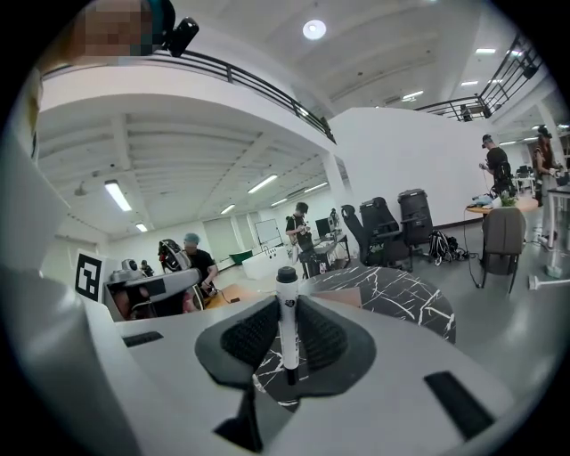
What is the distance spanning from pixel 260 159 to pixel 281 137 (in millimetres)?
1103

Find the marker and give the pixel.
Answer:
(286, 307)

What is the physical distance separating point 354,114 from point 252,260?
5.182 meters

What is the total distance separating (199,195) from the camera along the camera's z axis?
357.2cm

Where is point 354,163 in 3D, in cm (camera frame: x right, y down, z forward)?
(178.3, -177.2, 318.9)

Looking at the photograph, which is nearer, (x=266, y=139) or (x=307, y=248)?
(x=266, y=139)

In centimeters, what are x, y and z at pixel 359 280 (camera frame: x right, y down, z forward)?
(39.4, 28.3, 67.3)

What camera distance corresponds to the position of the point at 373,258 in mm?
1489

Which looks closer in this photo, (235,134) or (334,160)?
(235,134)

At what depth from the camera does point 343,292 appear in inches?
15.57

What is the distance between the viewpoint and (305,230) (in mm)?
2638

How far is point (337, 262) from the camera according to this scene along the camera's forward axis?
266.6cm

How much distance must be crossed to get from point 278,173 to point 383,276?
402.7 centimetres

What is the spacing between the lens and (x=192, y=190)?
3.053 m

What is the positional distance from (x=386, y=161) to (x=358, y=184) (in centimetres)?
91.4

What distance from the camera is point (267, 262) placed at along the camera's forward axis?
4.462 meters

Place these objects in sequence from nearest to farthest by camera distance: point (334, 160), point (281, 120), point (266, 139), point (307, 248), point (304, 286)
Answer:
point (304, 286) → point (281, 120) → point (266, 139) → point (307, 248) → point (334, 160)

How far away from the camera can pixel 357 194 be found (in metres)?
3.352
